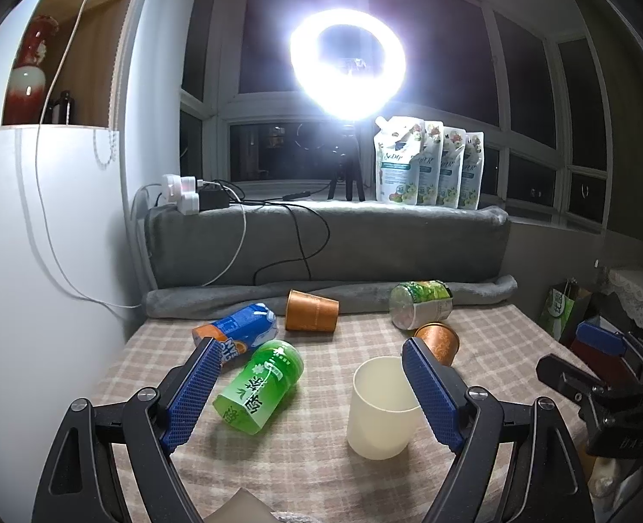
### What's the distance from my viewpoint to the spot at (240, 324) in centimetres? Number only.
35.3

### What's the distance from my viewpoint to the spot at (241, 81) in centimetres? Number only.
97.5

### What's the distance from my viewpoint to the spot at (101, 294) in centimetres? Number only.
35.3

